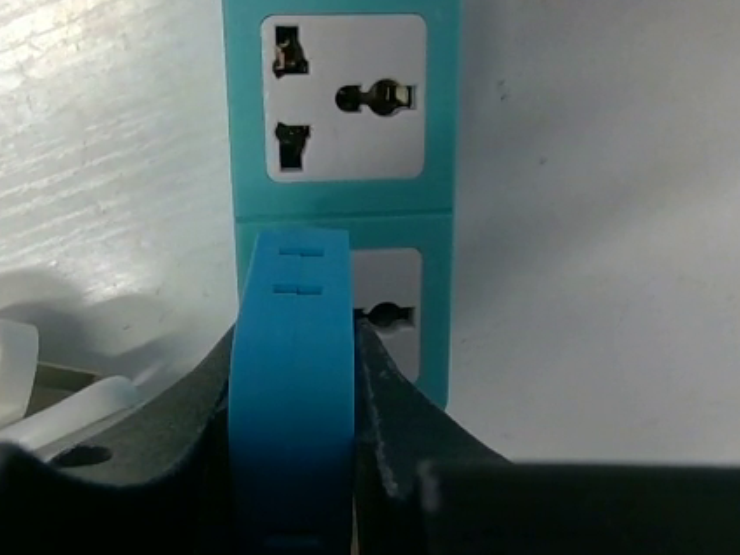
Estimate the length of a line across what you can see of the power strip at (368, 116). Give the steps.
Actual span ≈ 4.7 cm
Edges: (229, 116), (456, 116)
Apparent span = 456 − 229 = 227 px
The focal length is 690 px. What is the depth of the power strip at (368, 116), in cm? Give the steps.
Depth = focal length × actual span / apparent span = 690 × 4.7 / 227 = 14.3 cm
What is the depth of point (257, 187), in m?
0.144
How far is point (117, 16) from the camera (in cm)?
15.9
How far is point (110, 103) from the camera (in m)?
0.165
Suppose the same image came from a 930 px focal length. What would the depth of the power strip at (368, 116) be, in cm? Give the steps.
Depth = focal length × actual span / apparent span = 930 × 4.7 / 227 = 19.3 cm
